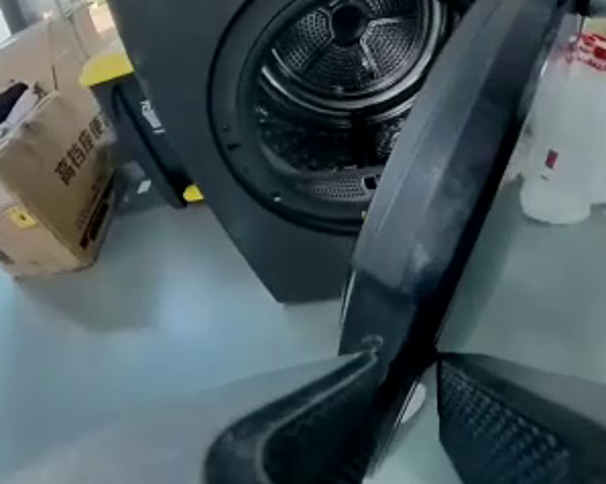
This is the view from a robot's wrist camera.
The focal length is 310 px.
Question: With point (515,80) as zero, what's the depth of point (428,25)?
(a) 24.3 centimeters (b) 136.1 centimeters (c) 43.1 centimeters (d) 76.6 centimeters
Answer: a

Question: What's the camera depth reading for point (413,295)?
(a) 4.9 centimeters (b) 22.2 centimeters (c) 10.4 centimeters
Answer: c

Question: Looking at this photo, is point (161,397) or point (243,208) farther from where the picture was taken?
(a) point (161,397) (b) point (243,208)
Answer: a

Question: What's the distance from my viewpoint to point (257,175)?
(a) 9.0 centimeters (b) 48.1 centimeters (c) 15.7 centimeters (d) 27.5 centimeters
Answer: b

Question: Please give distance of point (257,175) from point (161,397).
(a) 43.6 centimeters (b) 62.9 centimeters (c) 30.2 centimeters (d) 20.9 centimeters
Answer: b

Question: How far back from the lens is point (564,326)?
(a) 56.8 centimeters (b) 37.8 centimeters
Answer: a

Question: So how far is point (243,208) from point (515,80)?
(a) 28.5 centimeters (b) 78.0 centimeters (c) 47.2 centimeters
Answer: c

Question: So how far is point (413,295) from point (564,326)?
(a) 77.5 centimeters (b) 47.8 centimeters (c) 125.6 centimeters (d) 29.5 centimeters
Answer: a

